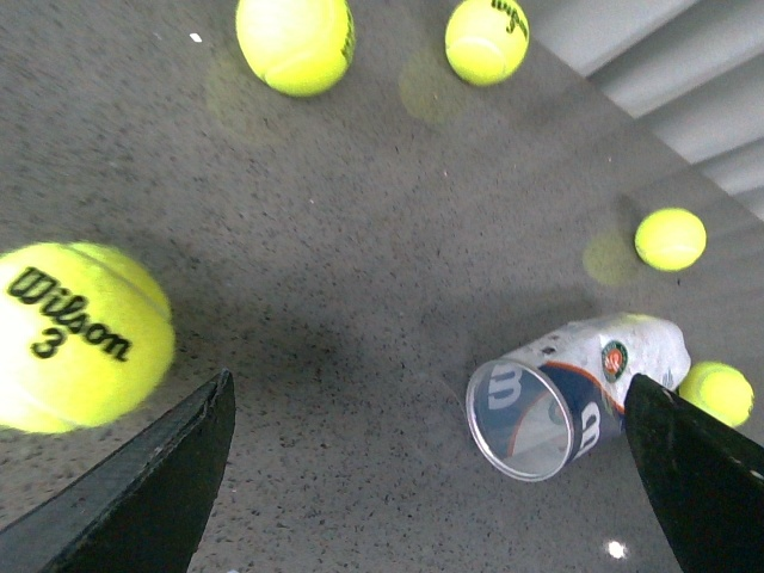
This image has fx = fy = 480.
closest to claw, the yellow ball at column 86, row 328 or the can at column 568, row 373: yellow ball
